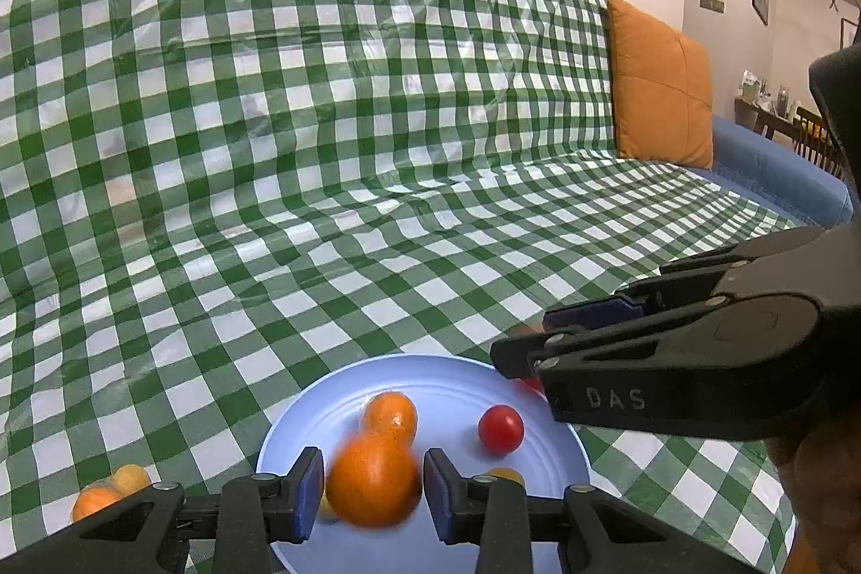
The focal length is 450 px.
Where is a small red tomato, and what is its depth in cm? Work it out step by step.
Pixel: (499, 427)
Endpoints: (480, 439), (521, 419)
Span in the image = √((521 - 480)² + (439 - 419)²) = 46 px
True span ≈ 3.0 cm
Depth = focal length · true span / span in the image = 450 · 3.0 / 46 = 29.3 cm
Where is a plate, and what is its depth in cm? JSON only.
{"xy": [449, 389], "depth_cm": 32.3}
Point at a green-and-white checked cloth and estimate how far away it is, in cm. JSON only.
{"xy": [196, 180], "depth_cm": 48.5}
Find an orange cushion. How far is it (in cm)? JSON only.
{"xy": [663, 72], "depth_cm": 80.6}
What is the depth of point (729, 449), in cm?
27.3
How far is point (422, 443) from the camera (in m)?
0.29
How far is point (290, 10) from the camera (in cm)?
45.4
